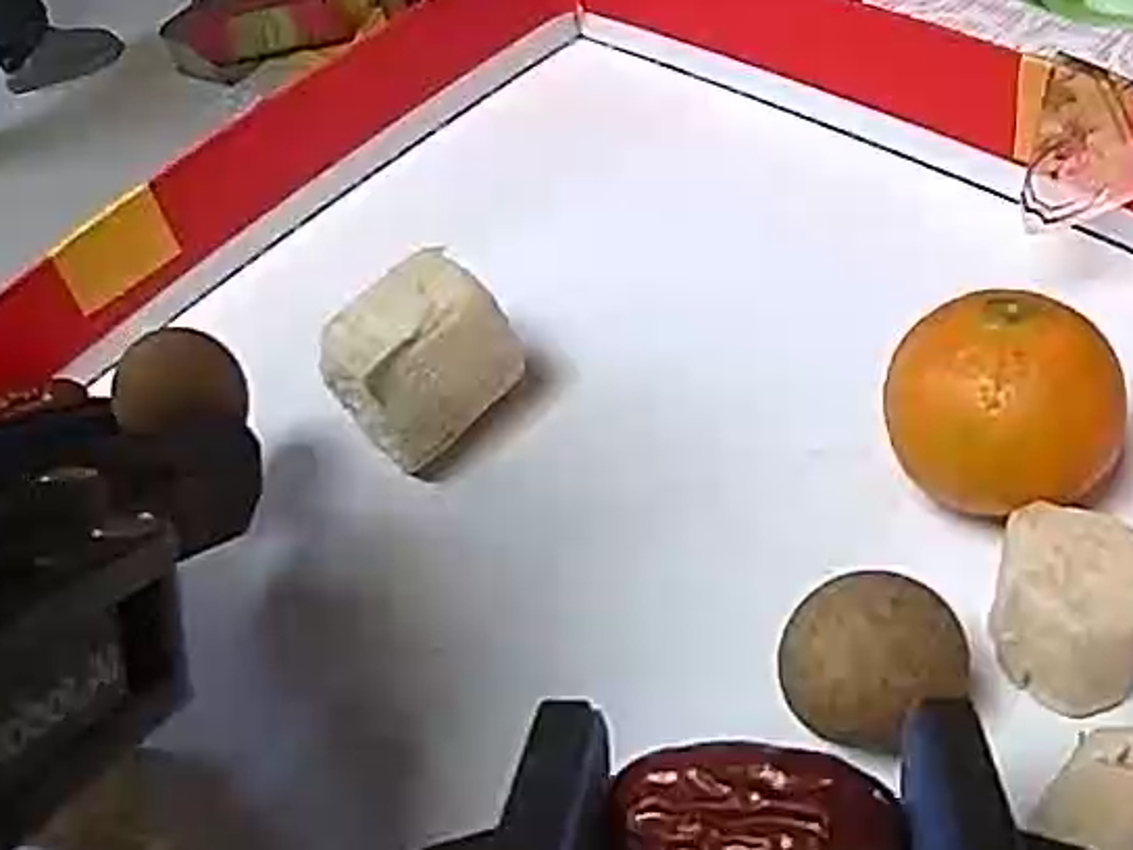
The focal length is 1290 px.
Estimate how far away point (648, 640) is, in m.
0.175
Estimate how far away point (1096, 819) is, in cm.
13.4
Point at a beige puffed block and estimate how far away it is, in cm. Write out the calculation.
Location: (423, 361)
Endpoints: (353, 419), (496, 302)
Apparent size = √((496 - 353)² + (419 - 302)²) = 185 px
Actual size ≈ 2.9 cm
Distance = focal length · actual size / apparent size = 1290 · 2.9 / 185 = 20.2 cm
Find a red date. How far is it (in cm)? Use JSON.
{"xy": [757, 840], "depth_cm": 10.7}
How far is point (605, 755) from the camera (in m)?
0.117
